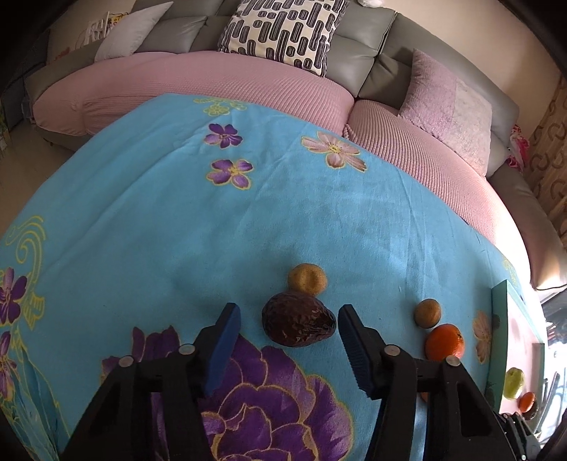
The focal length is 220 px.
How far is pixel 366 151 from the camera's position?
0.277m

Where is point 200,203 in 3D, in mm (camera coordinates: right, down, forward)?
(-67, -36, 155)

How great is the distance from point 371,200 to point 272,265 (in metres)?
0.139

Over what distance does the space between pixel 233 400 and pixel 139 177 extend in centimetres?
18.2

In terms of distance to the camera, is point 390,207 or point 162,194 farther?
point 390,207

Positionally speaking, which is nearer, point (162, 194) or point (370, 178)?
point (162, 194)

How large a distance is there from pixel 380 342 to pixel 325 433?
0.072 m

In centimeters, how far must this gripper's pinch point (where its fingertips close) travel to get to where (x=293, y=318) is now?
2.5

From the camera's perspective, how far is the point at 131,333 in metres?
0.095

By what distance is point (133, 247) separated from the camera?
4.77 inches

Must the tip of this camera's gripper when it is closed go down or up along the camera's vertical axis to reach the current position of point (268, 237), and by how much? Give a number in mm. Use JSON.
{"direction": "up", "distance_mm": 44}

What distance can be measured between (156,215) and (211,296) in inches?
2.99

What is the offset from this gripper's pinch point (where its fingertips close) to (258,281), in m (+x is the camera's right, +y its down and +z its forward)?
(-0.019, -0.015, 0.009)

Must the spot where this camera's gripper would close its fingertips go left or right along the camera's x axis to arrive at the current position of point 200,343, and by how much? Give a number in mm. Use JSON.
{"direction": "left", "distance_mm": 36}

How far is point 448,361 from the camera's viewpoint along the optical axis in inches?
2.38

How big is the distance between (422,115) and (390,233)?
57.6cm

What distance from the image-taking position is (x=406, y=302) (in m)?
0.164

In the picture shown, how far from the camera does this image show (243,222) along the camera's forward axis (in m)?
0.158

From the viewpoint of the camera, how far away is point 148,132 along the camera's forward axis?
179 mm

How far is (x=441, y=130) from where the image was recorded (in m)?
0.478

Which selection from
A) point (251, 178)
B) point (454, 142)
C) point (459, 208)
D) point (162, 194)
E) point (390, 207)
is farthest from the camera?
point (454, 142)

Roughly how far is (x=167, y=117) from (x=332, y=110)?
34.0 centimetres

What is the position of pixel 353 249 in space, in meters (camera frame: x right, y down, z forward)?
(0.055, 0.000, 0.175)

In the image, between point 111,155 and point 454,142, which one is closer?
point 111,155

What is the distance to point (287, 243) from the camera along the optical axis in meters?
0.160

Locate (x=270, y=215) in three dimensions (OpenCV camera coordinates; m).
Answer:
(-0.013, -0.027, 0.168)

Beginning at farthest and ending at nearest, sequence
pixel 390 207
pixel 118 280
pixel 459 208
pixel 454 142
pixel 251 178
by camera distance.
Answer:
pixel 454 142 → pixel 459 208 → pixel 390 207 → pixel 251 178 → pixel 118 280
